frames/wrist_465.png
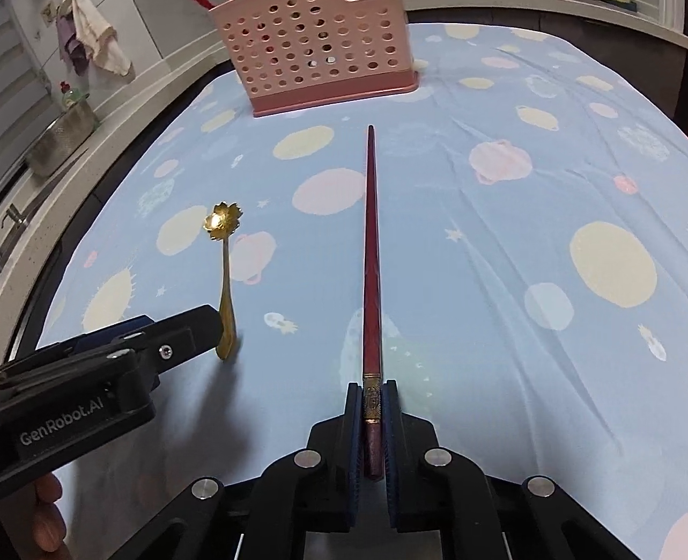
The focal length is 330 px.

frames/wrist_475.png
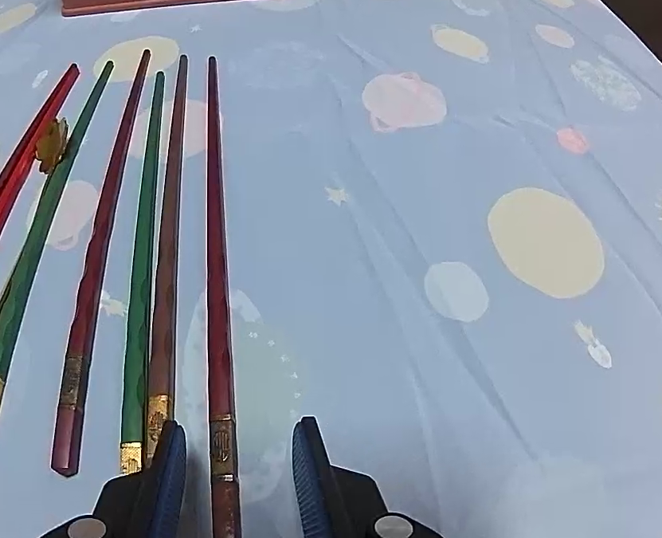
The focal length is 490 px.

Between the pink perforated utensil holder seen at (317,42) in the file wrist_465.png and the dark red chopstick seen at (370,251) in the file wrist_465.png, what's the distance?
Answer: 0.234 m
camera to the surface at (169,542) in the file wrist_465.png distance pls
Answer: 0.045 m
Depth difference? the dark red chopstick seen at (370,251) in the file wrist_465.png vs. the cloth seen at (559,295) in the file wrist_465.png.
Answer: 0.038 m
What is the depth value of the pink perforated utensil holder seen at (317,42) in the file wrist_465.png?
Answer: 0.255 m
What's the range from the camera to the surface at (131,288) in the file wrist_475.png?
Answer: 0.165 m
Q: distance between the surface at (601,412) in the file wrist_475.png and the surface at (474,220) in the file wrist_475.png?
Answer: 0.086 m
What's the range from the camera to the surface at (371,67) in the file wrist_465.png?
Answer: 0.275 m
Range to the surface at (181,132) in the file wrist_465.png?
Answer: 0.398 m
